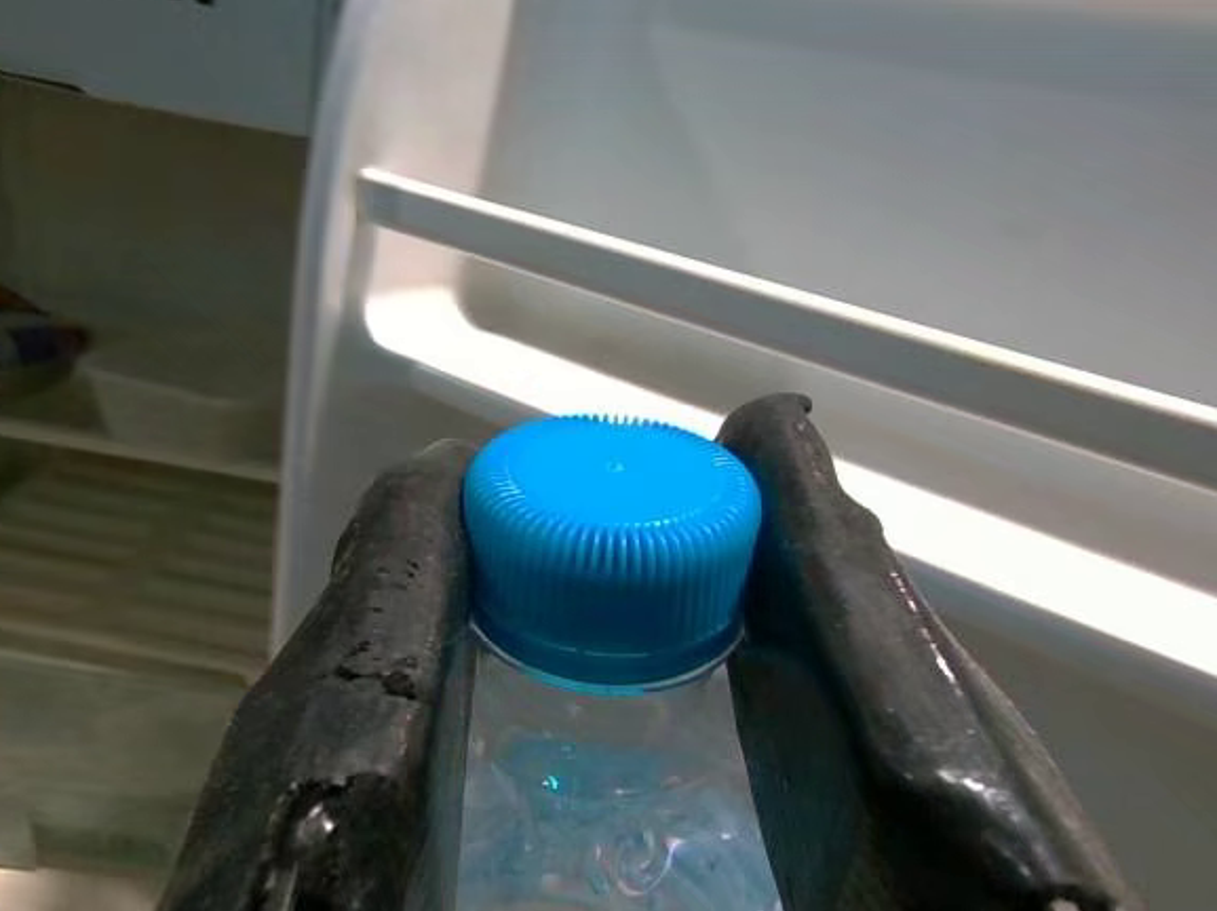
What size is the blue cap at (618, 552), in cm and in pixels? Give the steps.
Real size ≈ 2.6 cm
Edges: (468, 539), (750, 565)
Size in pixels = √((750 - 468)² + (565 - 539)²) = 283 px
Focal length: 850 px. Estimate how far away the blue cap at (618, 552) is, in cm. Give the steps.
Depth = focal length × real size / size in pixels = 850 × 2.6 / 283 = 7.8 cm
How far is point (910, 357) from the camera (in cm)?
18.6
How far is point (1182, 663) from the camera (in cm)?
16.8
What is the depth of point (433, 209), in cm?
24.6
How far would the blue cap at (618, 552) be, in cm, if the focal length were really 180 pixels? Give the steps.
Depth = focal length × real size / size in pixels = 180 × 2.6 / 283 = 1.7 cm
